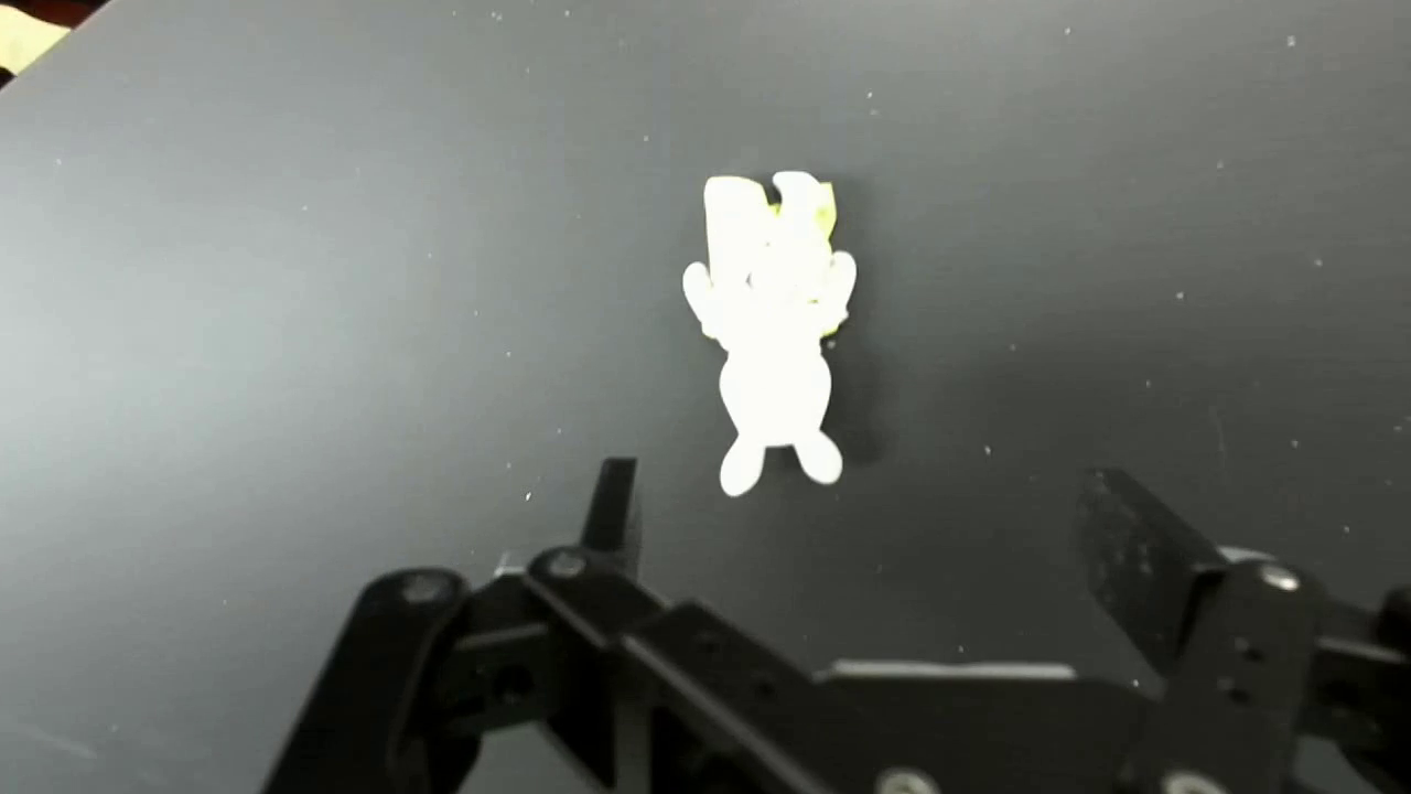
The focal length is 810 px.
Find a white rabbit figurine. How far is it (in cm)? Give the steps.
Location: (772, 290)
Edges: (757, 185), (791, 446)
Apparent size = sqrt((791 - 757)**2 + (446 - 185)**2) = 263 px
True size ~ 8.1 cm
Depth = focal length * true size / apparent size = 810 * 8.1 / 263 = 24.9 cm
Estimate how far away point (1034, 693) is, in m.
0.09
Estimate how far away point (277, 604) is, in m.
0.33
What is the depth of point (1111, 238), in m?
0.24
